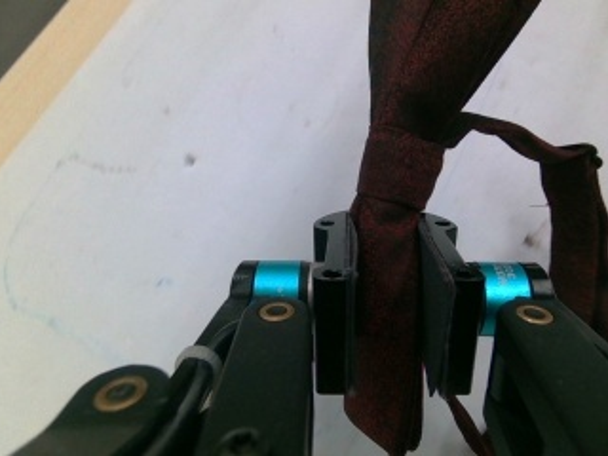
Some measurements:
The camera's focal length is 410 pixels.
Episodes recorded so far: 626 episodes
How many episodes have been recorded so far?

626 episodes

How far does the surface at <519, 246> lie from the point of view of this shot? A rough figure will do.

The surface at <519, 246> sits about 6 inches away.

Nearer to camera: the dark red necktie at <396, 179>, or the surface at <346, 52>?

The dark red necktie at <396, 179> is nearer.

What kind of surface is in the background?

A white, slightly marked surface

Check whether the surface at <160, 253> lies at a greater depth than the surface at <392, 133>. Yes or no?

yes

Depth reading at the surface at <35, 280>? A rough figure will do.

About 8 inches.

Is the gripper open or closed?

The gripper is partly open, with its jaws around the strip of fabric between them.

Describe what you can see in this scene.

A black robotic gripper with bright blue metallic parts has its two jaws on either side of a dark red necktie with a knot in it. Behind it is a white surface with some faint blue lines and small dark marks, and a pale wood-coloured strip crosses the upper left corner.

